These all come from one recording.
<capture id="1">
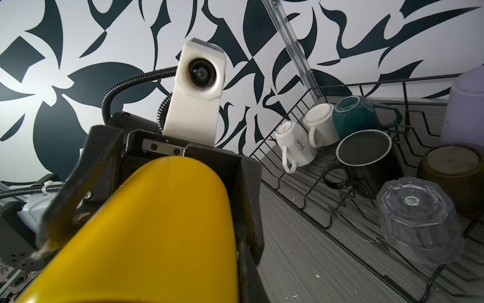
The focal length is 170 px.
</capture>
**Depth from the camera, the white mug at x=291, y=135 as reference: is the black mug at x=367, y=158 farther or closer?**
Closer.

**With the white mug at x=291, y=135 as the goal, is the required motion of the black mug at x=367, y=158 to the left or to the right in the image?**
Left.

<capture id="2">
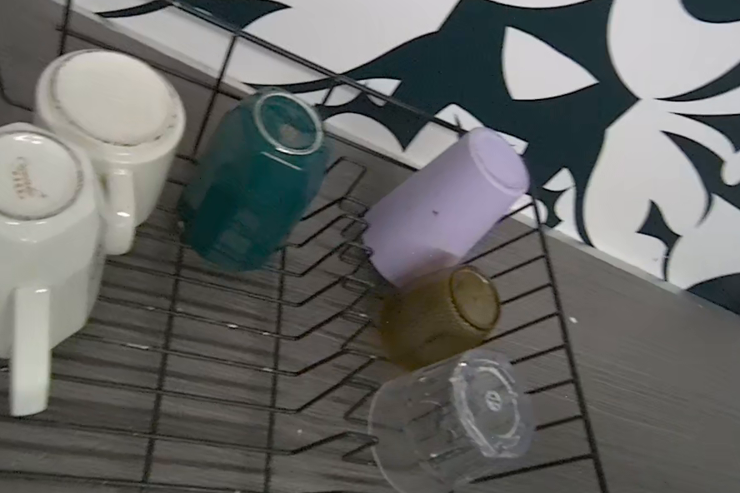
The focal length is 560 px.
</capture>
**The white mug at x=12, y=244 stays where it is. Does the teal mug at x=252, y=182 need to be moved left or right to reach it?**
Left.

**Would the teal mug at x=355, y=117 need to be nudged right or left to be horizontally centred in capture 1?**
Left.

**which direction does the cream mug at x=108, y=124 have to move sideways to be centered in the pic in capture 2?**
Right.

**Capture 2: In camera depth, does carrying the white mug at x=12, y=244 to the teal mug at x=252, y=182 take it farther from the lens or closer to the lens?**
Farther.

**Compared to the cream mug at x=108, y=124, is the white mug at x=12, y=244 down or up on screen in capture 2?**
Down.

